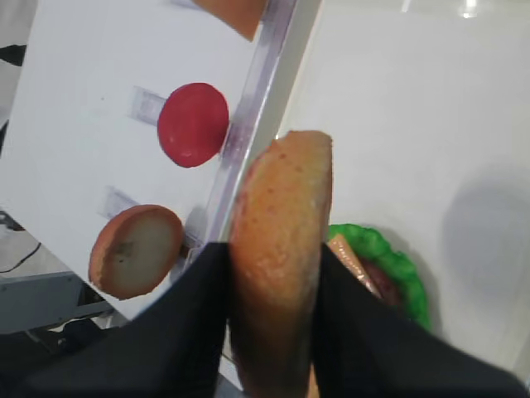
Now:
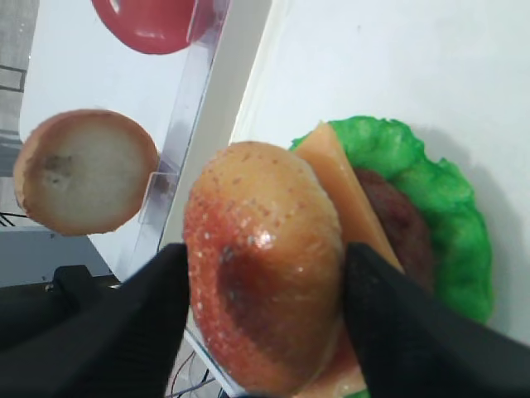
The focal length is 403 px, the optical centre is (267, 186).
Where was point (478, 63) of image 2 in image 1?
[410, 196]
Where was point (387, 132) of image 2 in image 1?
[368, 234]
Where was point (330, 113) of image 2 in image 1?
hidden
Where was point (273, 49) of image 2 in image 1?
hidden
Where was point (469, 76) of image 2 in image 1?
[405, 202]
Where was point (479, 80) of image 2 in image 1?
[411, 205]
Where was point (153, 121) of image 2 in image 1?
[170, 202]
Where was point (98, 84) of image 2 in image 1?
[106, 165]
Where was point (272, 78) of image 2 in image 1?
hidden
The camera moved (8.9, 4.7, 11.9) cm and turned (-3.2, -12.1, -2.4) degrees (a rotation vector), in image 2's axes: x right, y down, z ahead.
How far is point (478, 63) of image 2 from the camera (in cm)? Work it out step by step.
Same point in image 1: (410, 196)
Lens distortion: small
Corrected for the turn = (410, 196) rotated by (3.2, 12.1, 2.4) degrees = (515, 182)
Parallax in y = 182 - 63 = 119 px
Pixels from centre = 182 - 186 = -4 px
Depth = (focal length · move down - pixels from centre · move ahead) / parallax = (403 · 4.7 - (-4) · 11.9) / 119 = (1894.1 - (-47.6)) / 119 = 1941.7 / 119 = 16.3 cm
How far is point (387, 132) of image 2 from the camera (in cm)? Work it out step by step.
Same point in image 1: (368, 234)
Lens distortion: small
Corrected for the turn = (368, 234) rotated by (3.2, 12.1, 2.4) degrees = (462, 221)
Parallax in y = 221 - 132 = 89 px
Pixels from centre = 221 - 186 = 35 px
Depth = (focal length · move down - pixels from centre · move ahead) / parallax = (403 · 4.7 - 35 · 11.9) / 89 = (1894.1 - 416.5) / 89 = 1477.6 / 89 = 16.6 cm
